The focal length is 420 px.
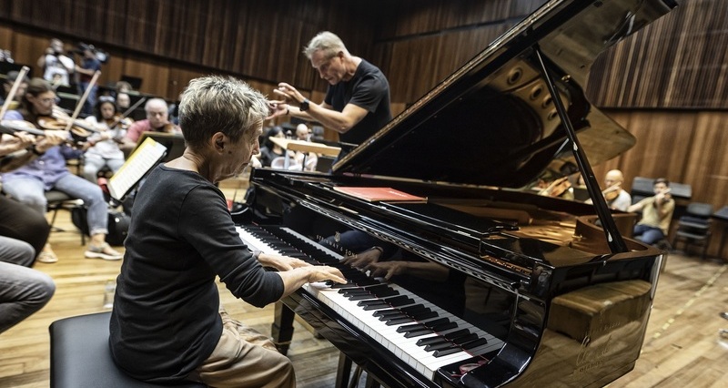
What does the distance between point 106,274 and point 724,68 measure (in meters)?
9.77

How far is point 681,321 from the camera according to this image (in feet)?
13.1

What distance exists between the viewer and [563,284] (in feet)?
3.54

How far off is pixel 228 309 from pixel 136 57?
393 inches

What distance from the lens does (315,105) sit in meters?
2.69

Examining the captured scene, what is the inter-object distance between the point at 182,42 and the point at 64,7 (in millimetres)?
2564

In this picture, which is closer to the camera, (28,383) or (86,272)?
(28,383)

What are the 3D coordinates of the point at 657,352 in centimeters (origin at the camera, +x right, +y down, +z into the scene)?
(228, 123, 326)

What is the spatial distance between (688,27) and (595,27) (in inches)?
330

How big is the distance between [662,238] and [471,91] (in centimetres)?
593

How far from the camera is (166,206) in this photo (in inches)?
44.3

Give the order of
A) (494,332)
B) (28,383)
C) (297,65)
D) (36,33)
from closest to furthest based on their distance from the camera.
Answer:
(494,332) → (28,383) → (36,33) → (297,65)

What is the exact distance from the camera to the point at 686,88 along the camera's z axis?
7.83m

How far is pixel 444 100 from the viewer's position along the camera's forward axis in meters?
1.68

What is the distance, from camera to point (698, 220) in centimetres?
726

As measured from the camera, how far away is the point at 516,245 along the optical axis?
1.29 meters

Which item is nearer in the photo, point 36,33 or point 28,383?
point 28,383

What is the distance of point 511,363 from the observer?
3.39ft

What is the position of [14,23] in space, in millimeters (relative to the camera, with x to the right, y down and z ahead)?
(-7687, -3749, 9227)

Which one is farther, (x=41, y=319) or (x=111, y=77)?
(x=111, y=77)

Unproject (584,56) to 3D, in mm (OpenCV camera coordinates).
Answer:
(1001, -625, 1905)

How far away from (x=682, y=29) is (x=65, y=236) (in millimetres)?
10366

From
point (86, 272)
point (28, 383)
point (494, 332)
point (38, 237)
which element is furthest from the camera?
point (86, 272)
